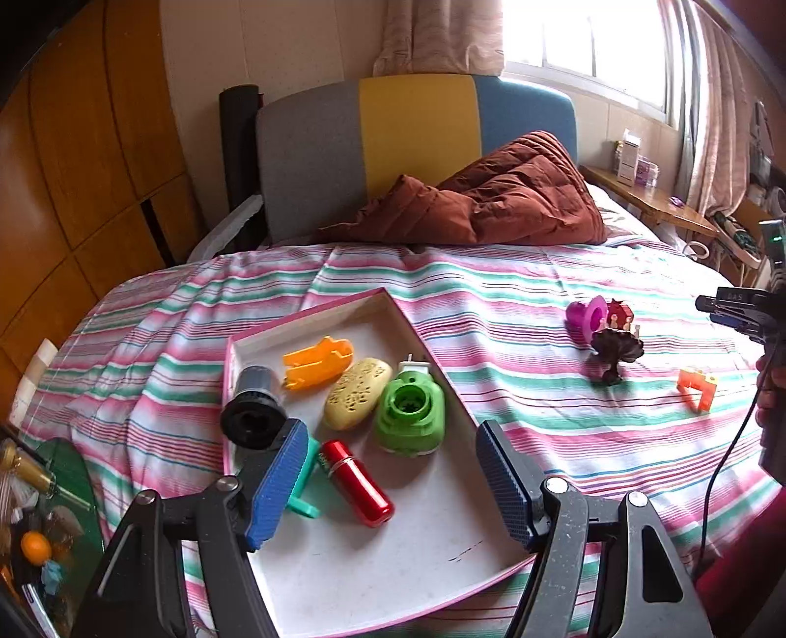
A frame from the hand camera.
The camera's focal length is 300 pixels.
**Question:** The location of the pink-rimmed tray located at (393,579): how do I move the red cylinder located at (356,482) there, using the camera's left/right, up/down and forward/back? (Unit: mm) Use signs: + is left and up and forward.
**Answer:** (-25, -64, -34)

**Question:** To reach the pink-rimmed tray located at (393,579), which vertical direction in the picture must the green round housing located at (410,412) travel?
**Answer:** down

**Question:** Seen from the wrist camera, is moving the black-ended cylinder located at (253,415) toward the pink-rimmed tray located at (393,579) a move to the right or to the left?
**Answer:** right

**Question:** In relation to the green round housing located at (410,412), is the black-ended cylinder located at (253,415) right or left in the image?
**Answer:** left

**Question:** In screen terms, is the pink-rimmed tray located at (393,579) up or down from the black-ended cylinder located at (253,415)?
**Answer:** down

